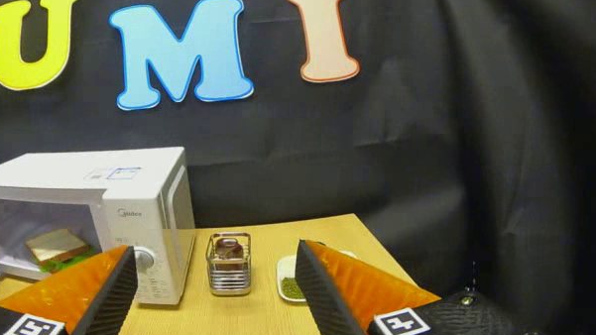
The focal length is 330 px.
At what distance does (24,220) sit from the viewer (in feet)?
1.43

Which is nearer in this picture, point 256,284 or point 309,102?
point 256,284

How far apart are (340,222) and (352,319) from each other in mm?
720

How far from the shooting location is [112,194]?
0.37 metres

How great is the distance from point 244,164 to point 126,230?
1.409ft

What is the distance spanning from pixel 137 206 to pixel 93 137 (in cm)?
46.3

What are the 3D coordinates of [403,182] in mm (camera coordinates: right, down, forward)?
(294, 56, 857)

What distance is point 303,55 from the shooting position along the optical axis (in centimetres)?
75.6

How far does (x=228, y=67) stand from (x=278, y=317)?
62.7 cm

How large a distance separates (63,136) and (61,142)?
0.067 feet

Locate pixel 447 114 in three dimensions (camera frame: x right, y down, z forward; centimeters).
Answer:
(42.9, -14.4, 81.8)

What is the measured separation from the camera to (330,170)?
82.8cm

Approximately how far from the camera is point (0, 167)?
0.45 metres

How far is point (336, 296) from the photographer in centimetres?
10.8

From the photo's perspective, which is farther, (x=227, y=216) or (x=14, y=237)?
(x=227, y=216)

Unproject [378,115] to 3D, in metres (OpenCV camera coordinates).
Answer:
(0.216, -0.146, 0.815)

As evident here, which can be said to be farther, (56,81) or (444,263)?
(444,263)

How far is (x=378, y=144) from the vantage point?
0.83m

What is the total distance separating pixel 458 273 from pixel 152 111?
1094mm

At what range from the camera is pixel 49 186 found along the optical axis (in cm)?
36.3

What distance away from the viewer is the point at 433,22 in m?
0.77
